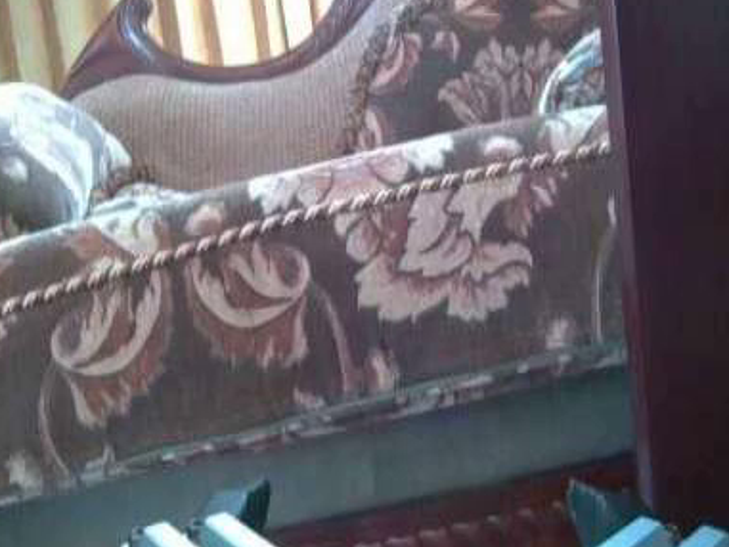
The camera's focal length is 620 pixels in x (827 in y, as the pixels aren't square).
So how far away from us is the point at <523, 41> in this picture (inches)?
49.8 inches.
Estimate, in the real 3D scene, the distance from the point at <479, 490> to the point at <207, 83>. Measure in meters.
1.169 meters.
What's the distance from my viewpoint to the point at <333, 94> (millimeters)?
1563 millimeters.
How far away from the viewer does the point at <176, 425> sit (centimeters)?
65.9 centimeters.
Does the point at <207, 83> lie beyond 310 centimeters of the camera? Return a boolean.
False
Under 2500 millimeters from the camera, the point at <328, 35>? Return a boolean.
True
